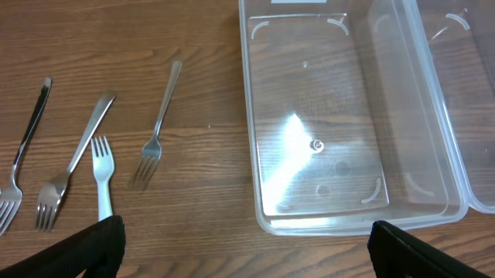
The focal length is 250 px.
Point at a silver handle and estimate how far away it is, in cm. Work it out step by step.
Location: (107, 96)
Edge pixels: (68, 165), (110, 91)
Span in pixels = √((110 - 68)² + (165 - 91)²) = 85 px
Physical span ≈ 10.8 cm
Distance = focal length × physical span / span in pixels = 250 × 10.8 / 85 = 31.8 cm
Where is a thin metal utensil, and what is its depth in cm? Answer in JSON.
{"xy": [151, 149], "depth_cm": 31.8}
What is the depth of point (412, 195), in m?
0.310
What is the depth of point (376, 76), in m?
0.356
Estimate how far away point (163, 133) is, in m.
0.324
